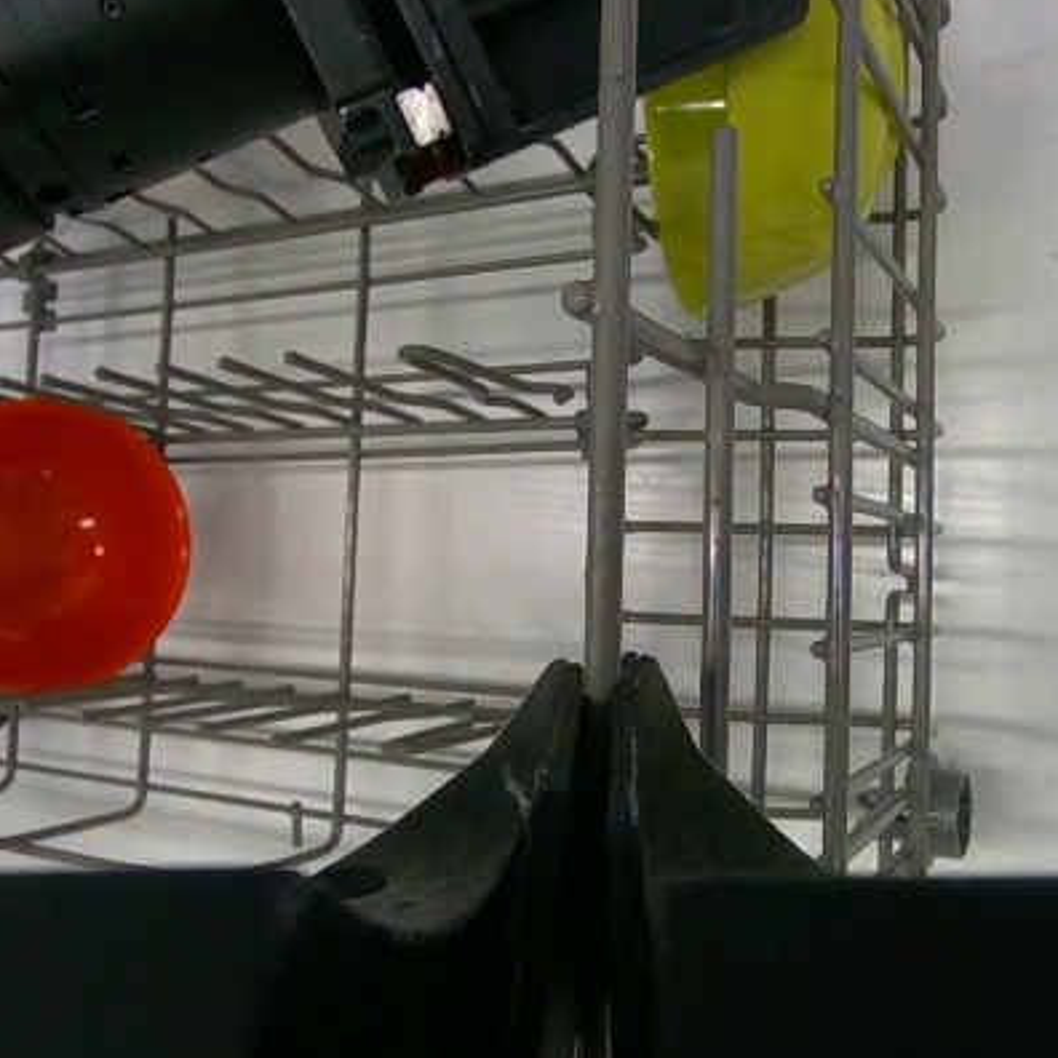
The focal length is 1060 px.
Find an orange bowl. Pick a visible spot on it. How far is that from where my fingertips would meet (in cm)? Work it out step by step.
Where the fingertips would meet: pixel (606, 679), depth ~ 14.9 cm
Orange bowl: pixel (33, 543), depth ~ 38.1 cm
Forward = object depth - fingertip depth = 38.1 - 14.9 = 23.2 cm
Right of the fingertips ~ -21.7 cm
Down from the fingertips ~ -1.9 cm
Total distance = sqrt(forward**2 + right**2 + down**2) = sqrt(23.2**2 + (-21.7)**2 + (-1.9)**2) = 31.8 cm
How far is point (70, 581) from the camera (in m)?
0.39
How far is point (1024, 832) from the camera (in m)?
0.33
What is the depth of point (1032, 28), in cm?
33.7
